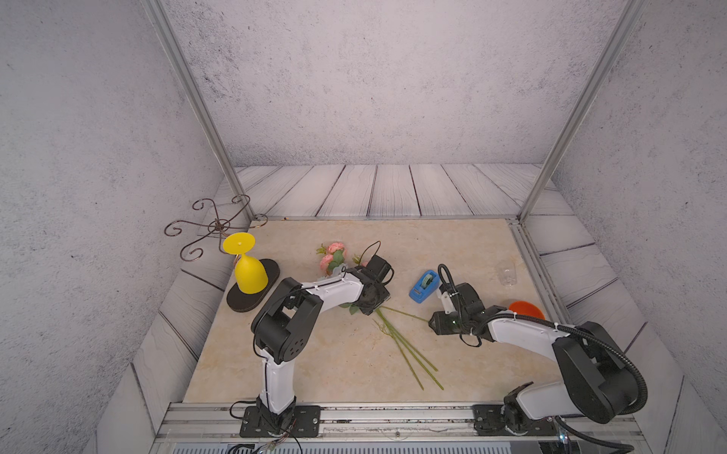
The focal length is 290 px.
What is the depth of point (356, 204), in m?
1.223
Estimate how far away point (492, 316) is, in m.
0.651
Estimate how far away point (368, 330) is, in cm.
91.7
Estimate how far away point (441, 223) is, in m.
1.231
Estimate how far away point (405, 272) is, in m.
1.066
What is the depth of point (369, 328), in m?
0.920
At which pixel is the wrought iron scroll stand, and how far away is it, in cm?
(219, 226), 77.4 cm
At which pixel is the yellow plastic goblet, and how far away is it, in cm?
(250, 275), 77.0 cm
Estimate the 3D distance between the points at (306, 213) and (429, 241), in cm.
55.0
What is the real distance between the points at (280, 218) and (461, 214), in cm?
80.3
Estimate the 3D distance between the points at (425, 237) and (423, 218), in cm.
13.3
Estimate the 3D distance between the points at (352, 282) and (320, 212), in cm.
66.5
